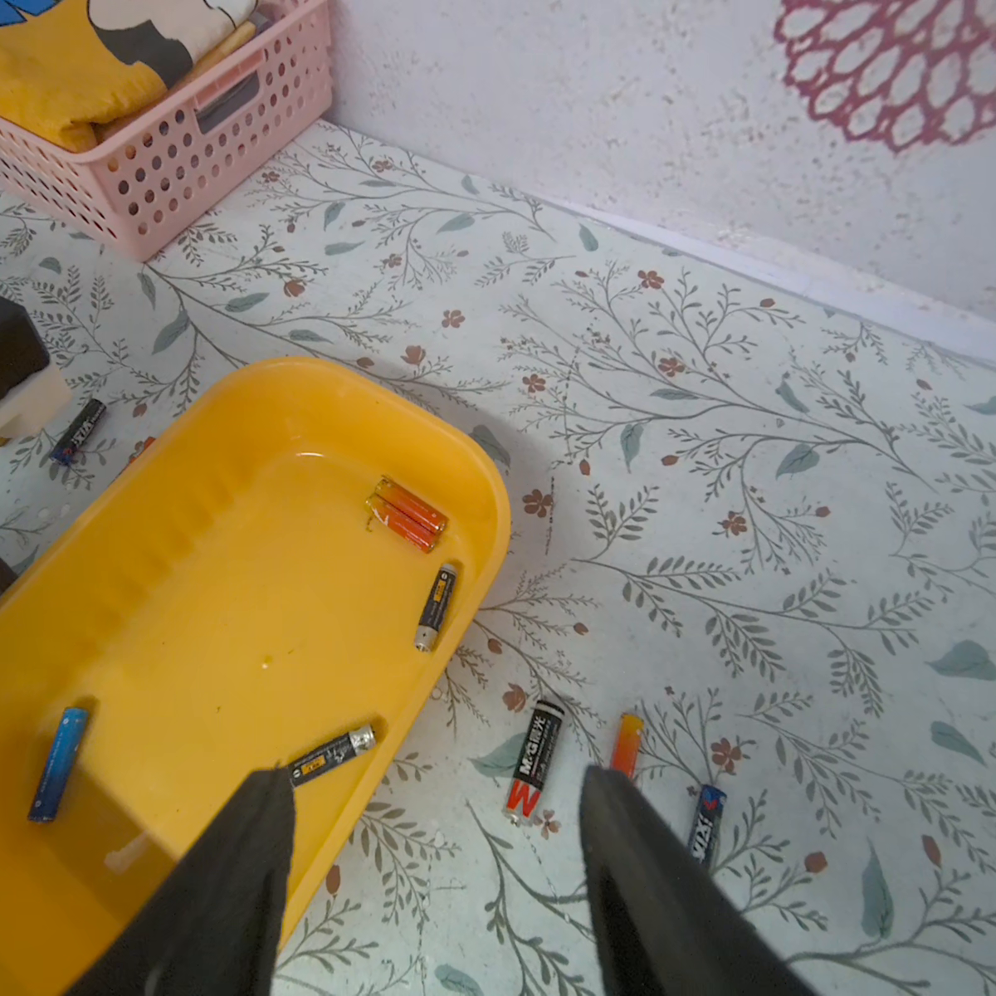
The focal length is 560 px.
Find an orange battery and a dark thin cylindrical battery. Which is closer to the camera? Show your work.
Orange battery: at (388, 489), depth ≈ 30.9 cm
Dark thin cylindrical battery: at (355, 741), depth ≈ 25.5 cm
Depths: 25.5 < 30.9
Closer to the camera: dark thin cylindrical battery
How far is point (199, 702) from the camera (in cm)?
26.7
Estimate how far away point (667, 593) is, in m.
0.29
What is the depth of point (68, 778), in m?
0.25
